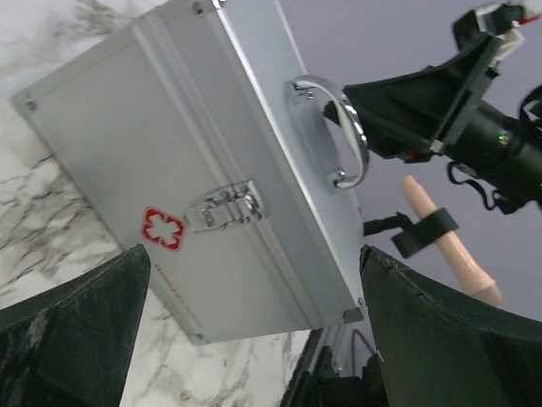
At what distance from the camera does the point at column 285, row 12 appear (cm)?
72.4
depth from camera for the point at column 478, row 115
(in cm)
31.1
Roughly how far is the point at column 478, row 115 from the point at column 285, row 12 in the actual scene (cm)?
52.7
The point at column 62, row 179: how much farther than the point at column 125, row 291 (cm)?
15.0
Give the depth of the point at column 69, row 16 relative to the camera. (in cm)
32.6
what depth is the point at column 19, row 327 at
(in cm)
7.3
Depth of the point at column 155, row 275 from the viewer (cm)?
31.8
